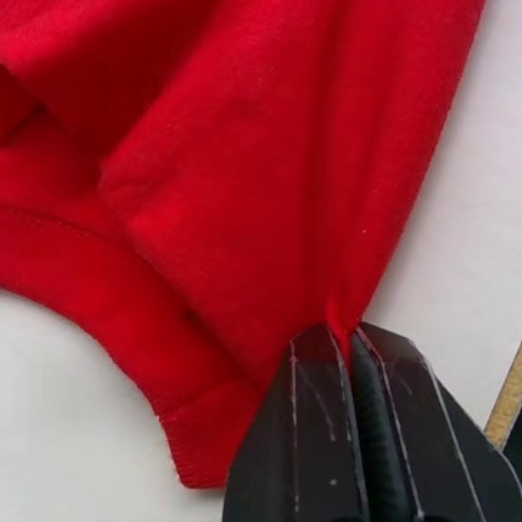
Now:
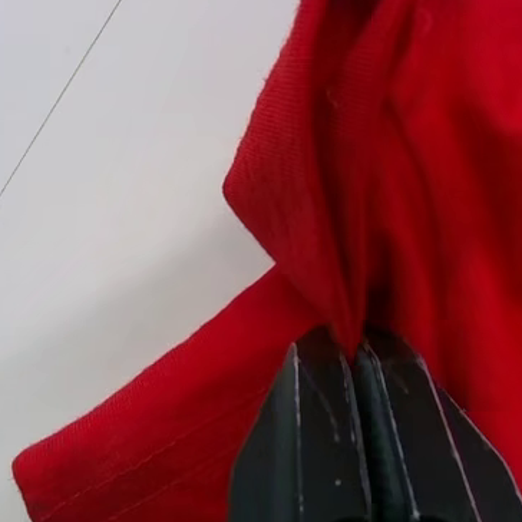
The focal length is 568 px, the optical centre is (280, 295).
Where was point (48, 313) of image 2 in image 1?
out of view
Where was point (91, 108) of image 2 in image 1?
out of view
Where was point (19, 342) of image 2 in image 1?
out of view
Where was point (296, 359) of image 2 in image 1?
on the gripper
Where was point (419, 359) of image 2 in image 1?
on the gripper
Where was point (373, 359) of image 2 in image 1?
on the gripper
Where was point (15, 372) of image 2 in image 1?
out of view
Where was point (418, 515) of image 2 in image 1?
on the gripper
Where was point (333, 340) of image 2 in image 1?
on the gripper
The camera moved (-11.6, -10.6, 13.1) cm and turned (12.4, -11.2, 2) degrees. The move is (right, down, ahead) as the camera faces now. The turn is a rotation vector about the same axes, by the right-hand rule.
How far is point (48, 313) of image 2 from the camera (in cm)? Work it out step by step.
In image 1: out of view, so can't triangulate
Depth by eye ≈ 17.1 cm
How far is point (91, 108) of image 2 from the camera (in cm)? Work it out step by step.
In image 1: out of view, so can't triangulate
Depth by eye ≈ 21.2 cm
